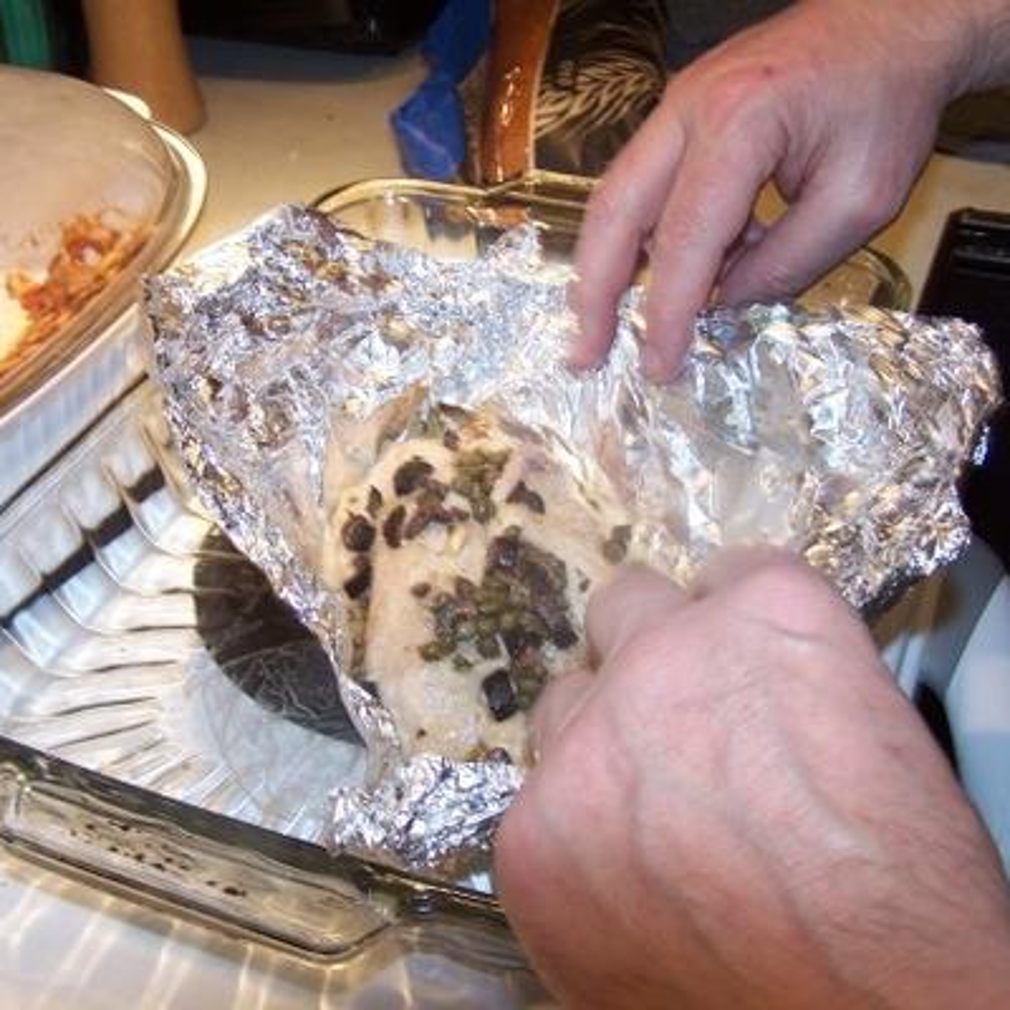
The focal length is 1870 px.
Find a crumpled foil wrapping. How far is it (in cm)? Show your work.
Location: (662, 450)
Edge pixels: (170, 420), (973, 458)
Size in pixels = √((973 - 170)² + (458 - 420)²) = 804 px
True size ≈ 27.1 cm
Depth = focal length · true size / size in pixels = 1870 · 27.1 / 804 = 63.0 cm
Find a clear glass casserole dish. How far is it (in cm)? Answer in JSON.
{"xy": [203, 675], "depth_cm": 61.7}
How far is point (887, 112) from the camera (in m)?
0.59
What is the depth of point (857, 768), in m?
0.41
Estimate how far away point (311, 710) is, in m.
0.61
